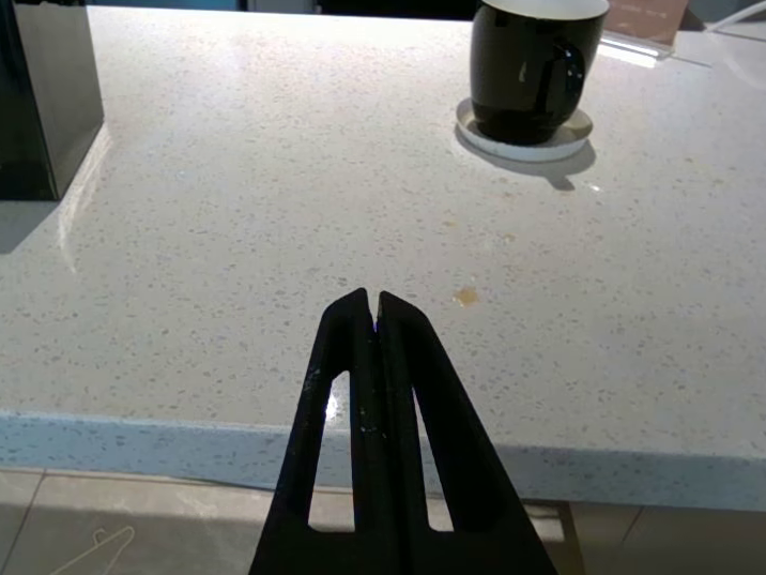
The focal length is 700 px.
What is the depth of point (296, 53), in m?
0.69
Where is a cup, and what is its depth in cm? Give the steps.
Position in the image: (538, 18)
Opposite edges: (471, 51), (588, 72)
Span in the image = sqrt((588 - 471)^2 + (72 - 51)^2) = 119 px
Physical span: about 8.5 cm
Depth = focal length * physical span / span in the image = 700 * 8.5 / 119 = 50.0 cm
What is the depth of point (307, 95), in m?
0.61
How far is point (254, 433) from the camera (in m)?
0.32
